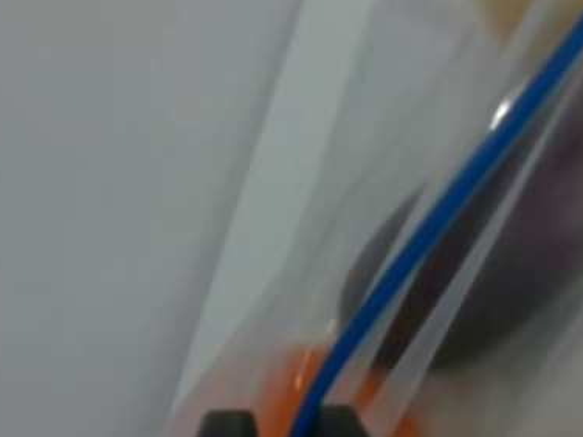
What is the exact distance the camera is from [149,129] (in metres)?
0.45

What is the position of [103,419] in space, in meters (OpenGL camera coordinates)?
(-0.087, -0.092, -0.428)

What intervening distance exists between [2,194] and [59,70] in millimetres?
64

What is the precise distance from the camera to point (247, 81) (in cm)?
46.3

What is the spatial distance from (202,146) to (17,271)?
0.10 m

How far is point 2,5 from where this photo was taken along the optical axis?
43.8cm

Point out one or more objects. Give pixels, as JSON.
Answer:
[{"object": "blue zipper strip", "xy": [450, 200]}]

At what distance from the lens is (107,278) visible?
17.06 inches

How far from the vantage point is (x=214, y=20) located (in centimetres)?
46.2

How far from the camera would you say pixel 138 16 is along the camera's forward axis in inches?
17.86

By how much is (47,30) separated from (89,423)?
0.18 m

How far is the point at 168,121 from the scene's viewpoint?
17.76 inches

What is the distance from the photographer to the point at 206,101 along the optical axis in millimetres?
457

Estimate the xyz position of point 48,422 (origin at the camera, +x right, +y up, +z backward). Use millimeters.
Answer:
(-110, -93, -422)

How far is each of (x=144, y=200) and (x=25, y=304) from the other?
0.239 feet
